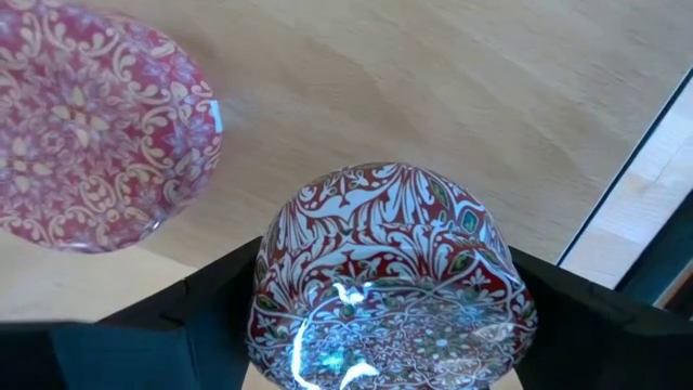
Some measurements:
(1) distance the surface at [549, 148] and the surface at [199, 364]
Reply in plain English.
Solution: The distance from the surface at [549, 148] to the surface at [199, 364] is 11.5 cm.
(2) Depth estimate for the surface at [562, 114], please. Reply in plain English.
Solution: The distance from the camera to the surface at [562, 114] is 11.0 cm.
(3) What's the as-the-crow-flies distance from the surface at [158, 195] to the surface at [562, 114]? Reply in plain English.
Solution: The Euclidean distance from the surface at [158, 195] to the surface at [562, 114] measures 12.0 cm.
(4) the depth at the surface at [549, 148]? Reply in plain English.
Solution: The photo places the surface at [549, 148] at a depth of 11.4 cm.
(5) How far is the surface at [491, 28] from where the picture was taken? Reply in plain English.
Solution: From the lens, the surface at [491, 28] is about 10.4 cm away.
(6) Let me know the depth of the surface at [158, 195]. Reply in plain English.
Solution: The depth of the surface at [158, 195] is 8.7 cm.
